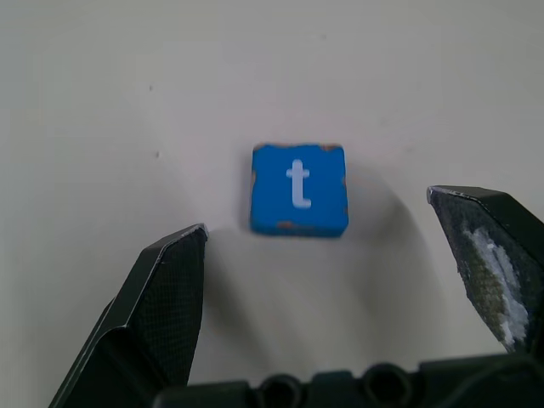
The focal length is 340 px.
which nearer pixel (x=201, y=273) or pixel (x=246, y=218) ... pixel (x=201, y=273)
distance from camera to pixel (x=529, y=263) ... 2.4 inches
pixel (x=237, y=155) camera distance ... 4.8 inches
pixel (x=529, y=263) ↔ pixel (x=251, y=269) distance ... 2.8 inches
